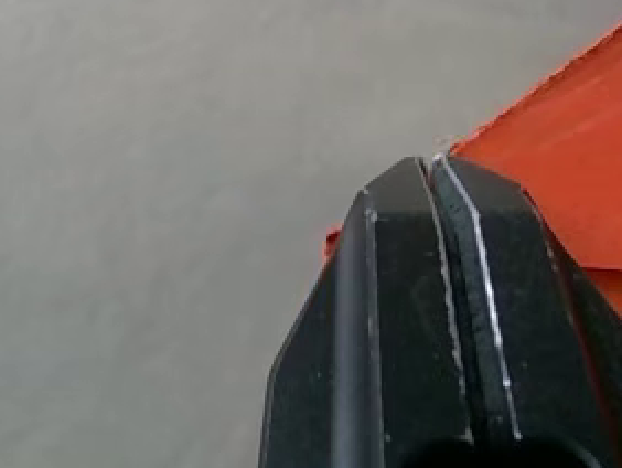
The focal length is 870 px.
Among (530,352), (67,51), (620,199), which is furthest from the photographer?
(67,51)

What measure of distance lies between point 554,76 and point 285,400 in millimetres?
61

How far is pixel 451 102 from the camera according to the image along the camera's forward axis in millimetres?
108

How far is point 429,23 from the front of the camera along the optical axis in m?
0.11

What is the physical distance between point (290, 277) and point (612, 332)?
4.3 cm

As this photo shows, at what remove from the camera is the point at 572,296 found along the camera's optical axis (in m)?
0.07

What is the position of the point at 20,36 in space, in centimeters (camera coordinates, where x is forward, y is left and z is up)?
(12.1, 4.0, 2.7)

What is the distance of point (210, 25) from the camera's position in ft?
0.38

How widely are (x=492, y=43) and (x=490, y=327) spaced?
5.6 cm

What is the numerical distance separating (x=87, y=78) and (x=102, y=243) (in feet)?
0.08

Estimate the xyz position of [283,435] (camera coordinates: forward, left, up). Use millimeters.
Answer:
(64, 2, -14)

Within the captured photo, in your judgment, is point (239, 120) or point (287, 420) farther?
point (239, 120)

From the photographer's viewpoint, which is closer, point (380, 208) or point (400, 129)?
point (380, 208)

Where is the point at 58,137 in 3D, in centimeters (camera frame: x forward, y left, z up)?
(11.5, 3.3, 1.3)

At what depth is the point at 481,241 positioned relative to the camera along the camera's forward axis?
0.234 feet

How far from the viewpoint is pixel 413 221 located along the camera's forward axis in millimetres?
75

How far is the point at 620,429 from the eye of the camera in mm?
61

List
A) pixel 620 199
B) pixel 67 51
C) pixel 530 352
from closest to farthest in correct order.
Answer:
pixel 530 352 < pixel 620 199 < pixel 67 51

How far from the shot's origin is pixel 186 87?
115 millimetres

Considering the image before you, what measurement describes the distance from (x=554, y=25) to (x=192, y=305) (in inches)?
2.24

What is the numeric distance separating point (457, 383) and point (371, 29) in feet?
0.21

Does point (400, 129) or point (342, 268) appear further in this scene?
point (400, 129)

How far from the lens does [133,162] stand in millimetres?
112
